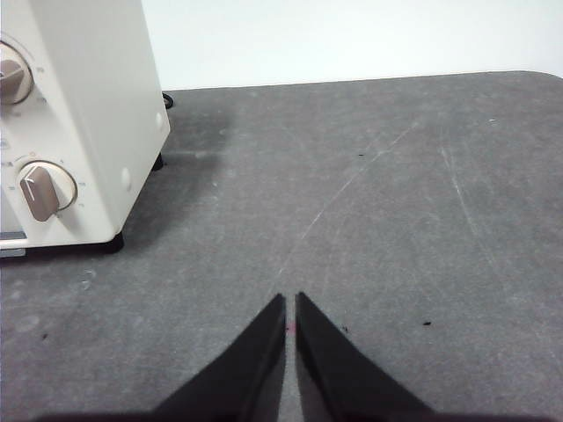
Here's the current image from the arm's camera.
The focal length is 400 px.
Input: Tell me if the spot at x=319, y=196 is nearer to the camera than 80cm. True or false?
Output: true
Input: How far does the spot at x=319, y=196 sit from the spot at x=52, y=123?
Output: 23.1cm
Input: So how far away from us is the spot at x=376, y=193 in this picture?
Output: 38.8cm
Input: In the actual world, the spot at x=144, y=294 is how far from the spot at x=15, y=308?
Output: 9.1cm
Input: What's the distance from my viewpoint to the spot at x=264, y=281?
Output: 29.5cm
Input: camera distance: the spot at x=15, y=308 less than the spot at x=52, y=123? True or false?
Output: false
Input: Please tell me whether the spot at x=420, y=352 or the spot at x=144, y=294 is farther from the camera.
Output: the spot at x=144, y=294
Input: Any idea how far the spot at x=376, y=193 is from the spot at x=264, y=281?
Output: 15.6cm
